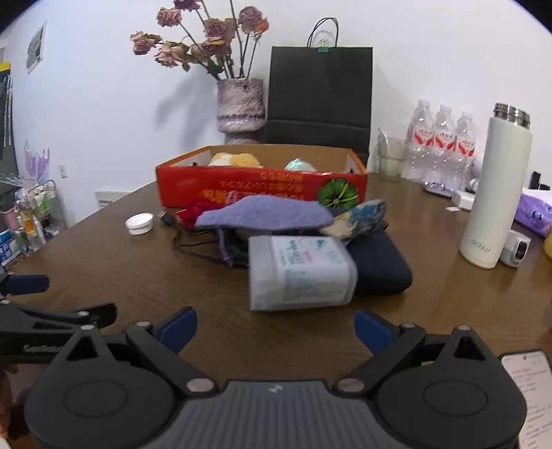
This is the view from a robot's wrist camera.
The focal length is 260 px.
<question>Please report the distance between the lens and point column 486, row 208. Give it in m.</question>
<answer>roughly 0.231 meters</answer>
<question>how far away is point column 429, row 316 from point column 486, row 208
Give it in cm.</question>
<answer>roughly 16.4 centimeters</answer>
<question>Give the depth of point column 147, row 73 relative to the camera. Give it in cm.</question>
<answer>roughly 69.3 centimeters</answer>
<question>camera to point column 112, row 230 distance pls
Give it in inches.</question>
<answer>roughly 13.2 inches</answer>
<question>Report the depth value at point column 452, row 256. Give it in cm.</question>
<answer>roughly 28.1 centimeters</answer>
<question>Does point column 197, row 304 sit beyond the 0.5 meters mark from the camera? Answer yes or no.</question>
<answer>no</answer>
